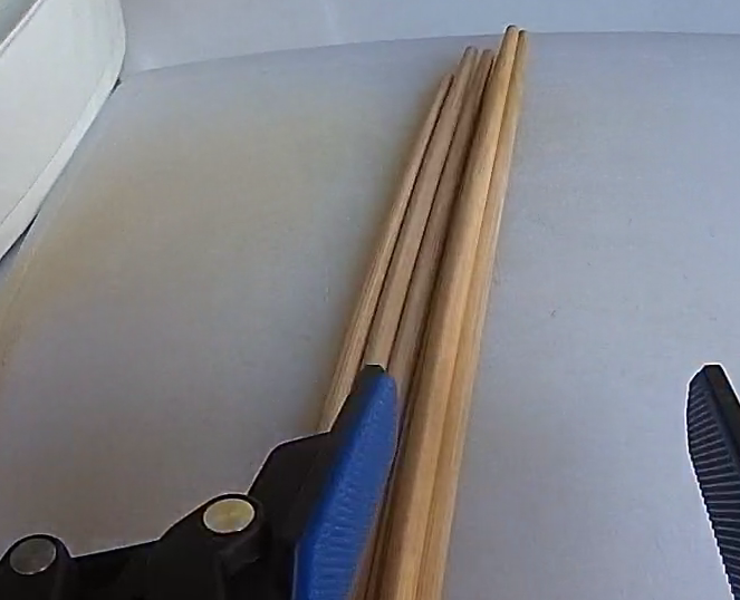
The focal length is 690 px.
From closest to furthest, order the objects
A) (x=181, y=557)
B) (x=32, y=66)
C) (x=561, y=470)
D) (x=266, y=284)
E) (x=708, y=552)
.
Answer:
(x=181, y=557), (x=708, y=552), (x=561, y=470), (x=266, y=284), (x=32, y=66)

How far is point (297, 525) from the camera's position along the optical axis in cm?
8.4

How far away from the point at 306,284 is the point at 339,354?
27mm

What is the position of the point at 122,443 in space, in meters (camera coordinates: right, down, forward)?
(-0.077, 0.044, 0.197)

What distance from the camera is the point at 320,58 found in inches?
10.32

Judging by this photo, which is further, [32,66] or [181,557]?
[32,66]

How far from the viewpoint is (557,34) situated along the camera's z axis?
0.226 m

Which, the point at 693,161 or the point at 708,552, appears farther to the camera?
the point at 693,161

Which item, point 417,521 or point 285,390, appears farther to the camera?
point 285,390

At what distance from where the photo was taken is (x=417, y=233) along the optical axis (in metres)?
0.191

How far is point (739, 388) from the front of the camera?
0.143m

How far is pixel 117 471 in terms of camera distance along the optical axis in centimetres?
19.2

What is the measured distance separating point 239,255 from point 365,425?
0.124 metres

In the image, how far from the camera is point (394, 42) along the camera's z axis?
25.2cm

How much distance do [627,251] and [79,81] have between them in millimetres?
246

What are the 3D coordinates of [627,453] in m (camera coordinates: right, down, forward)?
(0.057, 0.036, 0.146)

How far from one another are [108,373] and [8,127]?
11.5 cm

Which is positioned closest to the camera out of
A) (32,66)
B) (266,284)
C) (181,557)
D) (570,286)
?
(181,557)

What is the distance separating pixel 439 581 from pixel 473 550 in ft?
0.036

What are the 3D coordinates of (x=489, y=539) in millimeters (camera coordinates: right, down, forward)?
(25, 54, 148)

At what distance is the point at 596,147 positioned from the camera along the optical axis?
0.193 meters

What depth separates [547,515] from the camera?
14.6cm

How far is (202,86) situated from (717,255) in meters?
0.217
